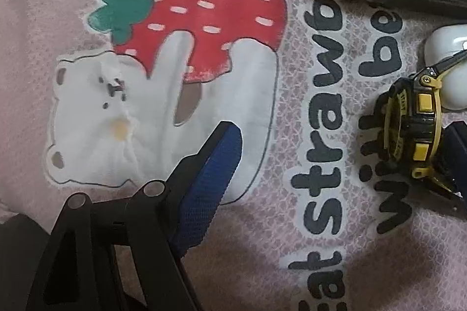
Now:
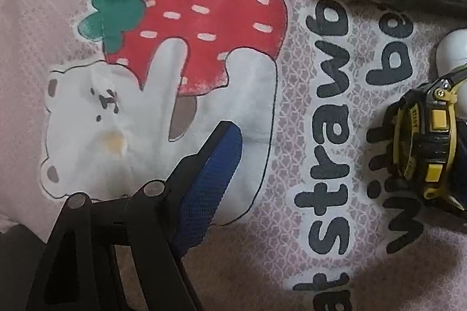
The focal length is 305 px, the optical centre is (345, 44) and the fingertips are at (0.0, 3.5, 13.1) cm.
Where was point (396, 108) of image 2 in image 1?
[386, 97]
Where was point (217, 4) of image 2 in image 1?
[222, 0]
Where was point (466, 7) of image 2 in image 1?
[452, 6]
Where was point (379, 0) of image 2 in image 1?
out of view
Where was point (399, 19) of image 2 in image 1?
[390, 16]
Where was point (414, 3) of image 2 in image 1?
[403, 1]
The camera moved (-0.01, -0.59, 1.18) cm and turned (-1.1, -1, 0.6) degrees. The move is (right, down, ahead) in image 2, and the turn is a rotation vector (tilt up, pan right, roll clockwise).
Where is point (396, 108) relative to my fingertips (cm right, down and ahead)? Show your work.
In image 1: (386, 97)
Lens distortion: small
Corrected for the turn = (386, 97) rotated by (1.1, 1, -0.6) degrees = (392, 91)
Parallax in y = 91 − 108 = -17 px
Pixels from centre = 91 − 44 = 47 px
Depth = (focal length × move down − pixels from centre × move ahead) ÷ parallax = (305 × (-0.59) − 47 × 1.18) ÷ (-17) = (-179.95 − 55.46) ÷ (-17) = -235.41 ÷ (-17) = 13.8 cm
Right of the camera = (x − centre x) × depth ÷ focal length = (396 − 345) × 13.8 ÷ 305 = 2.3 cm
Down from the camera = (y − centre y) × depth ÷ focal length = (108 − 44) × 13.8 ÷ 305 = 2.9 cm
From the fingertips = (right, down, depth) − fingertips = (2.3, 2.9, 13.8) − (0.0, 3.5, 13.1) = (2.3, -0.6, 0.7) cm
If I closed now, would that point be between the fingertips? maybe
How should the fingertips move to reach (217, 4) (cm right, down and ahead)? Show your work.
In image 1: (222, 0)
Lens distortion: large, but it has little effect on this depth
Corrected for the turn = (222, 0) rotated by (1.1, 1, -0.6) degrees = (227, -4)
Parallax in x = 227 − 217 = 10 px
Pixels from centre = 227 − 345 = -118 px
Depth = (focal length × move right − pixels from centre × move ahead) ÷ parallax = (305 × (-0.01) − (-118) × 1.18) ÷ 10 = (-3.05 − (-139.24)) ÷ 10 = 136.19 ÷ 10 = 13.6 cm
Right of the camera ≈ -6.1 cm
Down from the camera ≈ -1.9 cm
From the fingertips = (right, down, depth) − fingertips = (-6.1, -1.9, 13.6) − (0.0, 3.5, 13.1) = (-6.1, -5.4, 0.5) cm
If I closed now, would that point be between the fingertips? no
